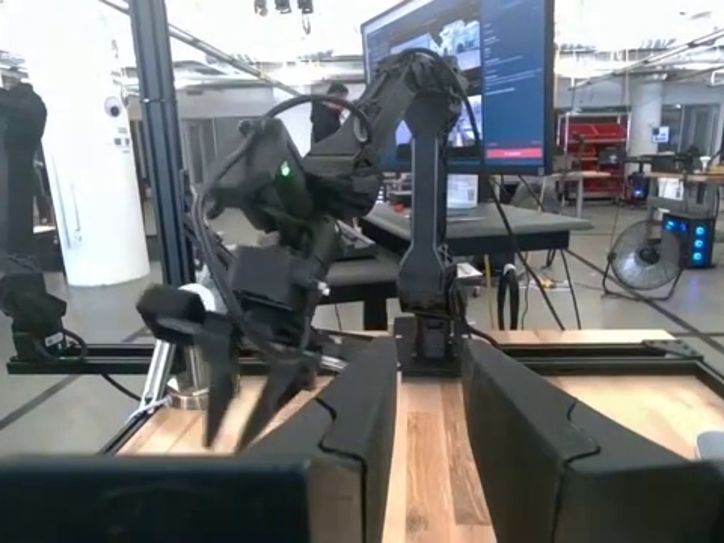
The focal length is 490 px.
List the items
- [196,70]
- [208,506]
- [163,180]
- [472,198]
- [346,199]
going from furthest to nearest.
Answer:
[196,70]
[472,198]
[163,180]
[346,199]
[208,506]

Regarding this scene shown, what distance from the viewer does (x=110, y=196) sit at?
3905 mm

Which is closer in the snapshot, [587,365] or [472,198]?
[587,365]

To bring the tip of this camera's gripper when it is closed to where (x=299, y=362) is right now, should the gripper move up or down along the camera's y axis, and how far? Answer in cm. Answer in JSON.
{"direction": "down", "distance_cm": 4.8}

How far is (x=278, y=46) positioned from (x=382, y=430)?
209.66 inches

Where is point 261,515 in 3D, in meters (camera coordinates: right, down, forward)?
(-0.007, 0.018, 0.037)

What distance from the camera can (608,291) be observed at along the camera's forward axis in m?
4.09

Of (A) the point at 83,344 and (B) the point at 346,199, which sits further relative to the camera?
(A) the point at 83,344

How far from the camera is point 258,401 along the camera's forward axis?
1.147 ft

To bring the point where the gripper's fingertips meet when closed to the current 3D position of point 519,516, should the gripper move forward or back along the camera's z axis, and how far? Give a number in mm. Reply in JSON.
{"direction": "back", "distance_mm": 37}

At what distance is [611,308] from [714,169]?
6.995 ft

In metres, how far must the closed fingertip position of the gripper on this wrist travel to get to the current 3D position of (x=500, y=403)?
0.03

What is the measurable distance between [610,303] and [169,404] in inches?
153.36

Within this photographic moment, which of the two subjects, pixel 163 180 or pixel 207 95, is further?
pixel 207 95

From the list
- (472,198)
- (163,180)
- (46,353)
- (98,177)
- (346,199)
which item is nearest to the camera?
(346,199)

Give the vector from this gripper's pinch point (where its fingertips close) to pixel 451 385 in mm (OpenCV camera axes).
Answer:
(113, 144, 587)

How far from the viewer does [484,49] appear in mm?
992

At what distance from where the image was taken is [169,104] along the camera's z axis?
2.201 ft

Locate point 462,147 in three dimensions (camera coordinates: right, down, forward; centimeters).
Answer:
(22.8, -28.2, 110.2)

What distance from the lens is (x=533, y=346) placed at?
0.78 meters

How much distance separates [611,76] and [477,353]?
6095 mm

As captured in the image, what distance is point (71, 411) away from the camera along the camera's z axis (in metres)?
2.35

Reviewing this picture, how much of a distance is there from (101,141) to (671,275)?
473.4 cm

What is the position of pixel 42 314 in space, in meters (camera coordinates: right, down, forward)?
(-0.477, 0.064, 0.753)

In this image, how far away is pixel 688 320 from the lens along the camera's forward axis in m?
3.44

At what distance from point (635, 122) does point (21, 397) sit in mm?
5852

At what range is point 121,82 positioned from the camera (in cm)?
386.3
